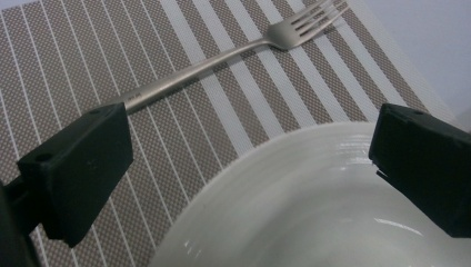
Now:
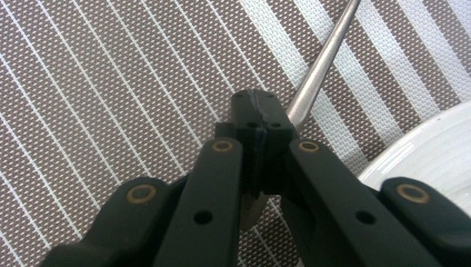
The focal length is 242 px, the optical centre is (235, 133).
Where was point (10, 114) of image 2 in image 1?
[12, 112]
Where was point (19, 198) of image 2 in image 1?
out of view
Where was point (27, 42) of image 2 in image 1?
[40, 69]
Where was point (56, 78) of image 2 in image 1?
[52, 92]
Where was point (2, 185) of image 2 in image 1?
out of view
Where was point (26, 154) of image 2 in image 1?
[12, 140]
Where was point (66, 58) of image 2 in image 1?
[63, 81]
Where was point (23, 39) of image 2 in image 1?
[39, 67]
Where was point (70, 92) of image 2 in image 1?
[58, 103]
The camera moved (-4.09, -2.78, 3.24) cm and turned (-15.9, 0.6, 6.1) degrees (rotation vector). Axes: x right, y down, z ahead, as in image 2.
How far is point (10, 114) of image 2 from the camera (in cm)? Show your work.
In image 1: (12, 112)
Lens distortion: small
With the camera's turn undone = (12, 112) rotated by (15.9, -0.6, -6.1) degrees = (-9, 67)
Shift in y = 67 - 114 = -47 px
Pixels from centre = 67 - 133 = -66 px
Depth = (focal length * move down - pixels from centre * move ahead) / shift = (242 * (-2.78) - (-66) * 3.24) / (-47) = (-672.76 - (-213.84)) / (-47) = -458.92 / (-47) = 9.8 cm
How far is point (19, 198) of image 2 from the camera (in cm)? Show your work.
In image 1: out of view, so can't triangulate
Depth by eye ≈ 9.7 cm
